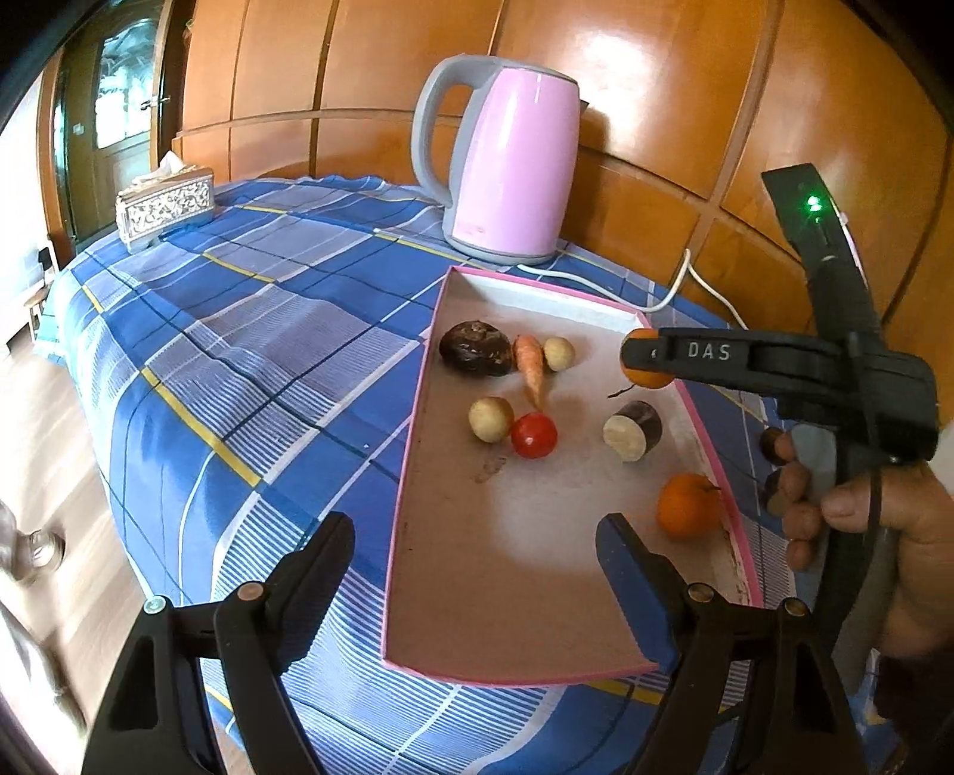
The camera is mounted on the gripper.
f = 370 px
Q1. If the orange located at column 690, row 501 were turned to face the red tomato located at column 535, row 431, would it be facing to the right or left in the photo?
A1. Left

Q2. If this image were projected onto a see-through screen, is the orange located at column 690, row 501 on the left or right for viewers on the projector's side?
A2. Right

